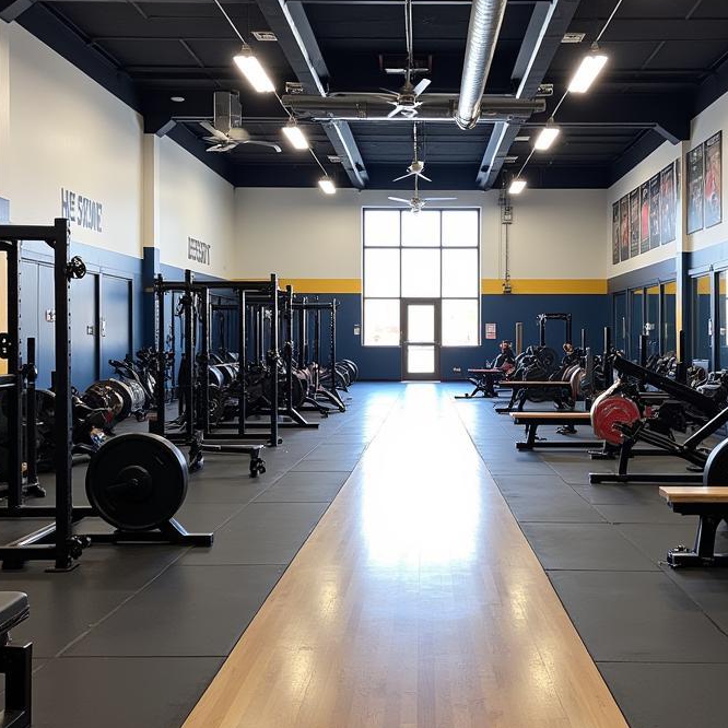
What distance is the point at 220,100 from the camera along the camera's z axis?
11782 millimetres

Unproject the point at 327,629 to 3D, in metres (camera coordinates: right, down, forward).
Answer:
(-0.14, 1.03, 3.37)

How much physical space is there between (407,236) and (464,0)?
36.9 feet

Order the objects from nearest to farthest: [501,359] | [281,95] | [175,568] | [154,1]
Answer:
[175,568], [154,1], [281,95], [501,359]

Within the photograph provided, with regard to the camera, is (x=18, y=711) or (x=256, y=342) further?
(x=256, y=342)

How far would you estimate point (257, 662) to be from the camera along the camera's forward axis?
10.0ft

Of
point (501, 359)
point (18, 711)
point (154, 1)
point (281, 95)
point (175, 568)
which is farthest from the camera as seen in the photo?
point (501, 359)

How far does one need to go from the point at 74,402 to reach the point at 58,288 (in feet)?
13.2

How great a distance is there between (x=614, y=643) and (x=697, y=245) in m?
10.1

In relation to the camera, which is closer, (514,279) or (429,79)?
(429,79)

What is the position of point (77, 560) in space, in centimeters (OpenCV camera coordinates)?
(-143, 98, 440)

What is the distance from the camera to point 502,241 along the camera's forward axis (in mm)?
19063

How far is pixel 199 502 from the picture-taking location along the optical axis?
5984 mm

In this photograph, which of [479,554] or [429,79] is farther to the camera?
[429,79]

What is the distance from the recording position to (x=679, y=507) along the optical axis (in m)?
4.00

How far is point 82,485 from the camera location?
6794 millimetres

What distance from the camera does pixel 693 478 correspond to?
21.9 feet

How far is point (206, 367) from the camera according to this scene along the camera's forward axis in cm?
745

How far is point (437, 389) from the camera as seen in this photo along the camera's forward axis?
1765 cm

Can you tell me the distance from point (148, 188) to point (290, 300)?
11.6 feet

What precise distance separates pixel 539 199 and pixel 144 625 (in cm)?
1688

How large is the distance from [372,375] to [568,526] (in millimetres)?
14863

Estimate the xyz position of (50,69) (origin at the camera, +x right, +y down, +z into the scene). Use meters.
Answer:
(-3.63, -3.44, 10.07)
